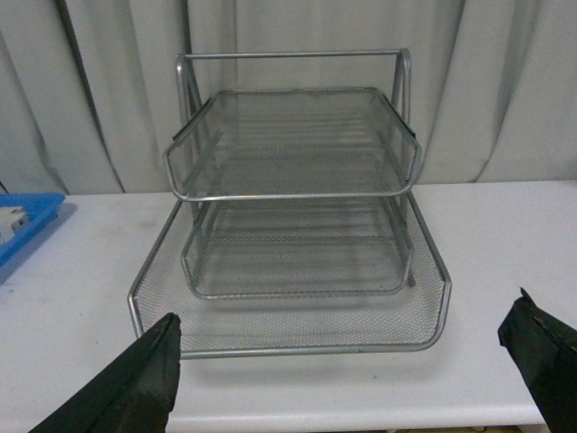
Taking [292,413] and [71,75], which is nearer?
[292,413]

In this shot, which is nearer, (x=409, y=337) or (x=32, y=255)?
(x=409, y=337)

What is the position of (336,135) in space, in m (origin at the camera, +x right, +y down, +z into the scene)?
(0.084, -0.141, 0.699)

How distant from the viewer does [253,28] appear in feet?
1.997

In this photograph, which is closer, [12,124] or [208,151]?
[208,151]

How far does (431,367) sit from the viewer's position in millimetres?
398

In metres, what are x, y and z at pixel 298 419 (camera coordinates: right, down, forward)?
(0.009, 0.180, 0.350)

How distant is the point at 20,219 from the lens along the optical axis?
0.616 meters

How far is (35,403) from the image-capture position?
38.5cm

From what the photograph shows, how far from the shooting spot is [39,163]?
2.295 ft

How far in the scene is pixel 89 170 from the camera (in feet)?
2.344

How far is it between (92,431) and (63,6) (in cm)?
69.6

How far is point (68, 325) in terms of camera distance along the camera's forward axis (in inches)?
18.63

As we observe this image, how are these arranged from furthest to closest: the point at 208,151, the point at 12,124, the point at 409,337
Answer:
the point at 12,124 → the point at 208,151 → the point at 409,337

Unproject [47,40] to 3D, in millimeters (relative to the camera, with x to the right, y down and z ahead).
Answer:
(-354, -259, 595)

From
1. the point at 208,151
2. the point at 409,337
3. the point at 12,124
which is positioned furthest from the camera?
the point at 12,124

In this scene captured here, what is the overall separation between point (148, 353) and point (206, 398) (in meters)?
0.333

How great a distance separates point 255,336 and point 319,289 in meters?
0.161

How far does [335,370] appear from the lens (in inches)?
15.75

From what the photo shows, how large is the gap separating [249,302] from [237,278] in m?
0.068

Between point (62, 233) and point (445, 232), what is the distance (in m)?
0.610

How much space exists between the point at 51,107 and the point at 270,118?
0.353 m

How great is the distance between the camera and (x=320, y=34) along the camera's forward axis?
0.611 metres
